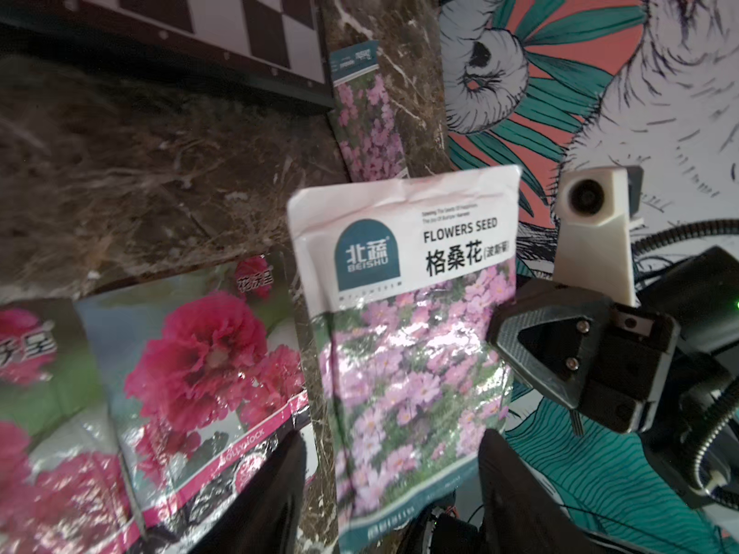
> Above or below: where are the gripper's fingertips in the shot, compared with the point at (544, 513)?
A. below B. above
B. above
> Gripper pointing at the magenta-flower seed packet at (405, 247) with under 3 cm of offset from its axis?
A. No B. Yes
A. No
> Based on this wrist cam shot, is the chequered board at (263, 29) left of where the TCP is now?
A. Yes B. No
A. Yes
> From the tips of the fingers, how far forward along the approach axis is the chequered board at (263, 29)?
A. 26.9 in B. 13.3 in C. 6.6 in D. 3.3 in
C. 6.6 in
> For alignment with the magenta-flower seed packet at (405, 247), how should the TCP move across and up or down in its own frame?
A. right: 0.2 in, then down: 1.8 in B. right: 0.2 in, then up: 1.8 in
B. right: 0.2 in, then up: 1.8 in
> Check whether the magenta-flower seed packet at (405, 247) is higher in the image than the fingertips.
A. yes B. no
A. yes
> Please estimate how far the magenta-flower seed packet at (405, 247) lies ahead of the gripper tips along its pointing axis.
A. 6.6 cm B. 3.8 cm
B. 3.8 cm
